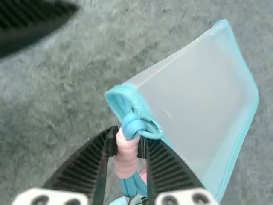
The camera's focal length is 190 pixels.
**Question:** Is the pouch at (x=196, y=98) nearer to the camera than the spot at pixel (x=169, y=18), or the other way round?
**Answer:** pouch at (x=196, y=98)

**Question:** What's the camera's distance to the spot at pixel (x=164, y=16) (cm)?
**Answer:** 27.4

**Question:** Can you tell me whether the spot at pixel (x=44, y=145) or the spot at pixel (x=63, y=194) is closer to the camera?
**Answer:** spot at pixel (x=63, y=194)

**Question:** what depth is the spot at pixel (x=140, y=185) at
Use cm.
**Answer:** 13.4

**Question:** Let me know the depth of the spot at pixel (x=189, y=182). Use cm.
**Answer:** 8.4

**Question:** The spot at pixel (x=18, y=96) — depth (cm)?
**Answer:** 22.6

**Question:** Can you estimate how far the pouch at (x=196, y=98) is from the spot at pixel (x=44, y=145) (cm)?
**Answer:** 19.0

**Question:** Based on this photo, what's the distance between the spot at pixel (x=169, y=18) and the spot at pixel (x=140, y=185) (cm)?
**Answer:** 23.1

